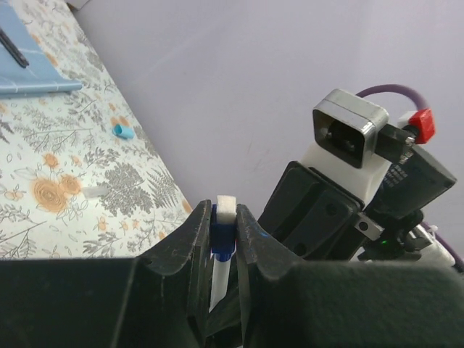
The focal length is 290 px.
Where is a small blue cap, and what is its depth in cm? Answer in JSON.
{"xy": [123, 132], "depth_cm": 56.2}
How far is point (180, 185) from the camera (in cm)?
74.2
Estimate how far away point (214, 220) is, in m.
0.131
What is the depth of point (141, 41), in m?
0.733
